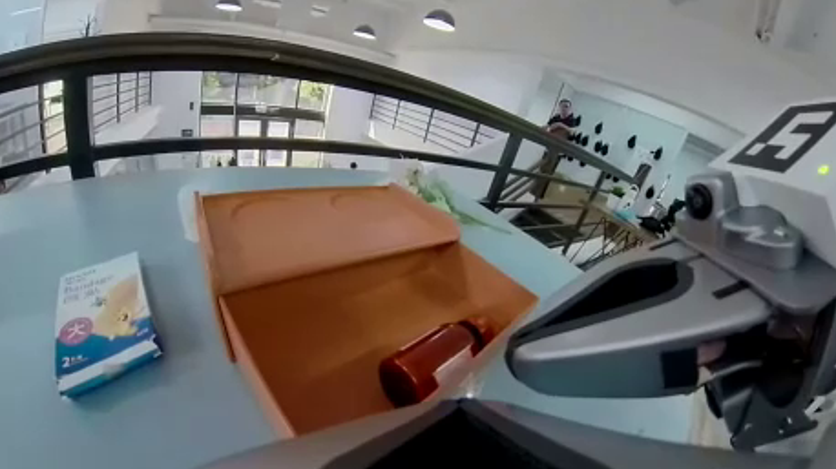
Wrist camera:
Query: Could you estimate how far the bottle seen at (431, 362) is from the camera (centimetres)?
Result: 17.5 centimetres
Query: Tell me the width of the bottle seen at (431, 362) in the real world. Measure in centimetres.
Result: 3.6 centimetres
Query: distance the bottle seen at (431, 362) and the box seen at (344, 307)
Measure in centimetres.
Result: 11.2 centimetres
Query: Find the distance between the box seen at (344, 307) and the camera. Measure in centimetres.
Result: 24.2 centimetres
